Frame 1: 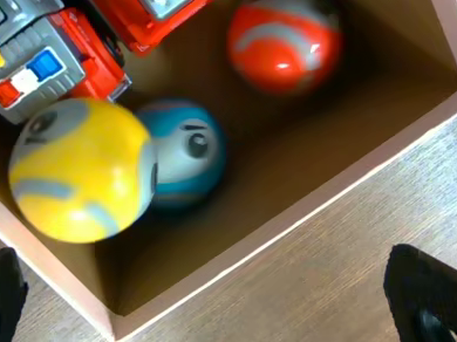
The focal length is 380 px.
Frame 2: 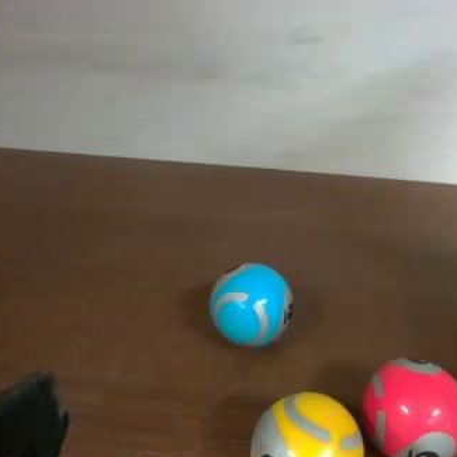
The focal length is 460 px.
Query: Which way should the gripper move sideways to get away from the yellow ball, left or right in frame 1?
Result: right
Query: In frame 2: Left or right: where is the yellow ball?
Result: right
